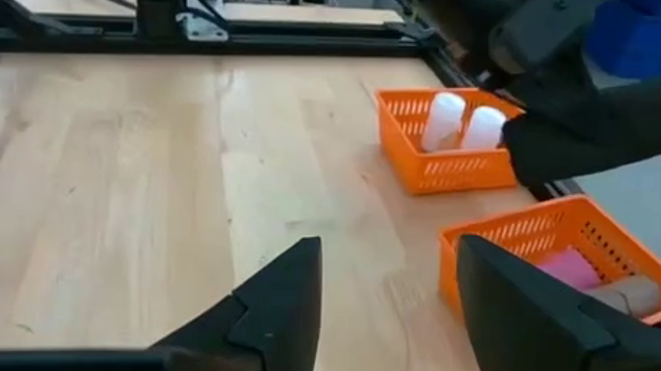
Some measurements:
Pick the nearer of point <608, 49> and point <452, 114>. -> point <452, 114>
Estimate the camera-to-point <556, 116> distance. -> approximately 25.9 cm
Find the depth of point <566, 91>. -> approximately 25.4 cm
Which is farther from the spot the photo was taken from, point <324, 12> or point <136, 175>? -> point <324, 12>
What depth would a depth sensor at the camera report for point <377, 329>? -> approximately 32.8 cm
